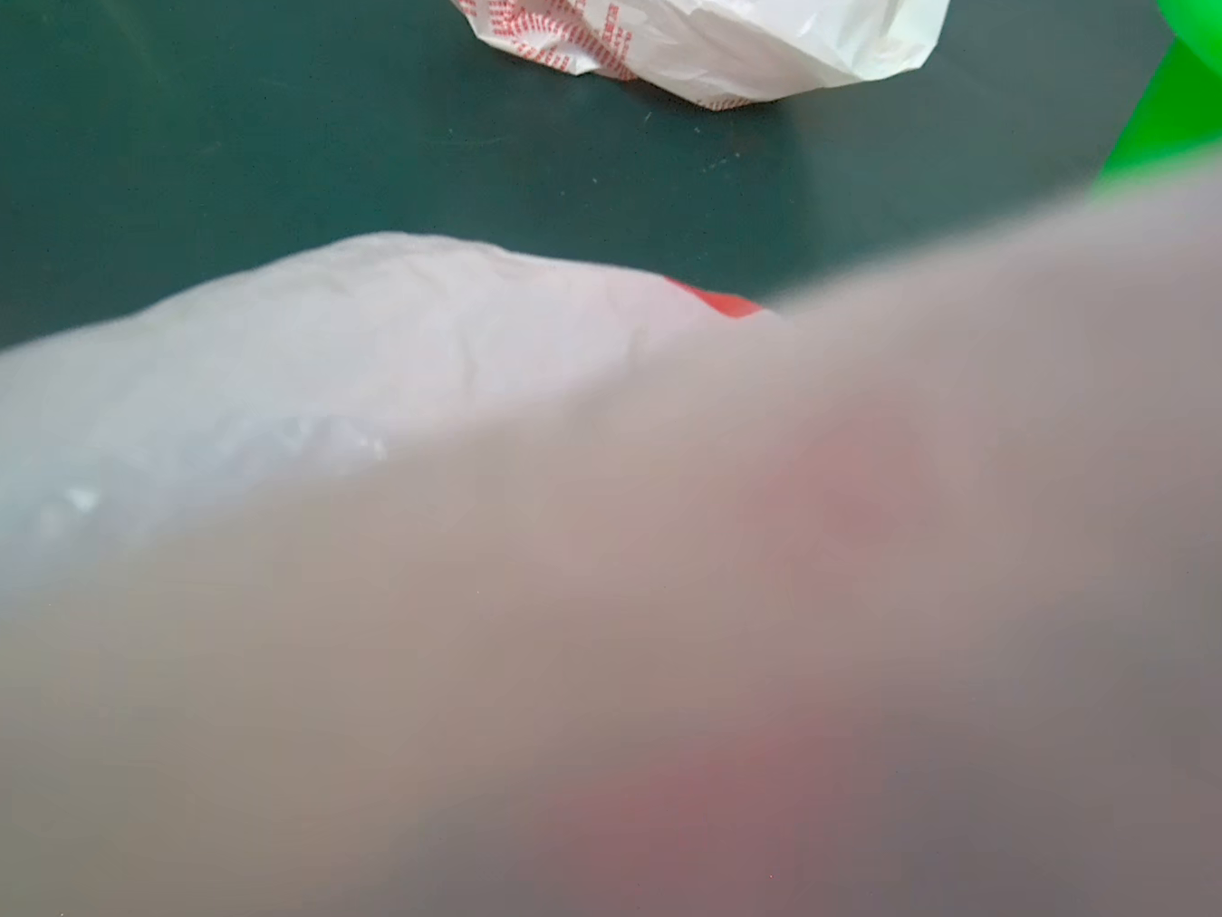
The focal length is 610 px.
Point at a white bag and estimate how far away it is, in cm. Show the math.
Pixel: (739, 30)
Opposite edges: (475, 31), (939, 31)
Size in pixels = 939 - 475 = 464 px
True size ≈ 19.0 cm
Distance from the camera = focal length · true size / size in pixels = 610 · 19.0 / 464 = 25.0 cm
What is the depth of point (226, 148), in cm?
24.1
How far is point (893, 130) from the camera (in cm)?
29.0
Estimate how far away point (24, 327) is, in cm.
19.6
